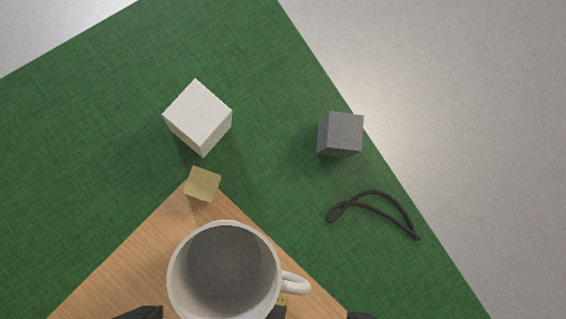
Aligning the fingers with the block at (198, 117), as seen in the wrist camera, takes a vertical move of 118 millimetres up.
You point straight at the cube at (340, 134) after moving 72 millimetres to the right and 110 millimetres up.
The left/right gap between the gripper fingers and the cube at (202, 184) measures 65 millimetres to the left.
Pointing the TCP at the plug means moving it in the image down.
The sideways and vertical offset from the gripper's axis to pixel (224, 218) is 49 millimetres to the left and 24 millimetres up.
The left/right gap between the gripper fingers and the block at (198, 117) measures 62 millimetres to the left.
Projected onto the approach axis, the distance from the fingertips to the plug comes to 198 millimetres.
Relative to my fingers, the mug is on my left.
